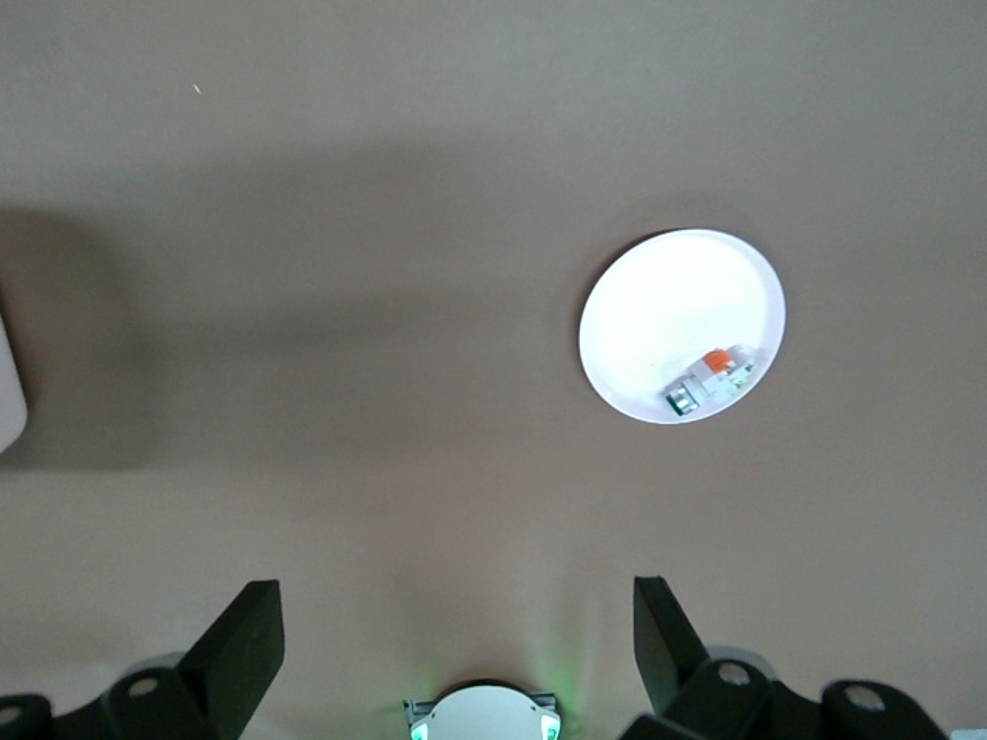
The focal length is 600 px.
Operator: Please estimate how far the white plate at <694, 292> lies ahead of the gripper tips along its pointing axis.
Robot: about 0.382 m
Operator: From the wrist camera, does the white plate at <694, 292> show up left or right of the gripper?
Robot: right
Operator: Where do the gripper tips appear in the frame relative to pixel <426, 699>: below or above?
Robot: above
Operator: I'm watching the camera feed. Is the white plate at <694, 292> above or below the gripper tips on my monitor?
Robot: above
